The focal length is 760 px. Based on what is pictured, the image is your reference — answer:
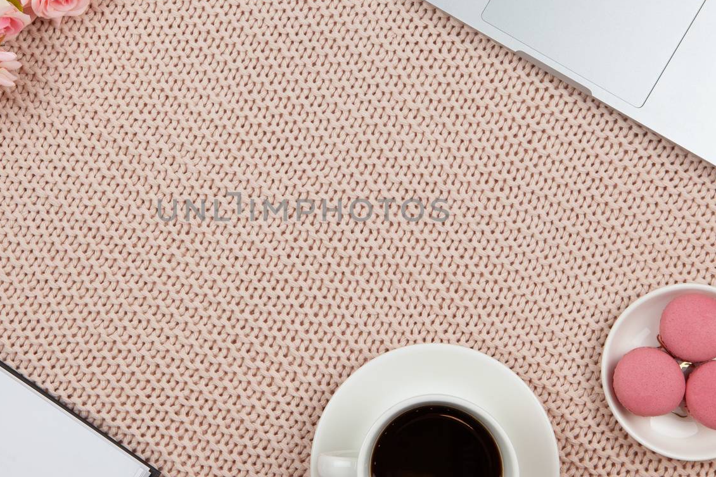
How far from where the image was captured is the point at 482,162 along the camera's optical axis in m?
0.65

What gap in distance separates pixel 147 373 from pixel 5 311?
5.3 inches

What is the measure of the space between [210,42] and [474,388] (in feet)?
1.19

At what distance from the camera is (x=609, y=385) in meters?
0.63

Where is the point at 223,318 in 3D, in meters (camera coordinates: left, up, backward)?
(0.12, -0.07, -0.64)

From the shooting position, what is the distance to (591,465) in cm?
65

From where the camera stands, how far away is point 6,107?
63 centimetres

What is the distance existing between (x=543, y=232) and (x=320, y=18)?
0.26 m

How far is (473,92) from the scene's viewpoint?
0.65 metres

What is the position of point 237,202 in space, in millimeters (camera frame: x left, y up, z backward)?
(103, 31, -642)

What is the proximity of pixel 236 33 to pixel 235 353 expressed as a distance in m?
0.28

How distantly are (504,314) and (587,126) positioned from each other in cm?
17

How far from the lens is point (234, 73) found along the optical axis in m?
0.64

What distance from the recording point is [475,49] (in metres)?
0.64

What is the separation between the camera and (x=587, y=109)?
648 mm

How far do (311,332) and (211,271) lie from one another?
0.10 meters

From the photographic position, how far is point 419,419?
0.58 m

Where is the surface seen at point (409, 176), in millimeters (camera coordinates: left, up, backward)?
(-43, 53, -646)
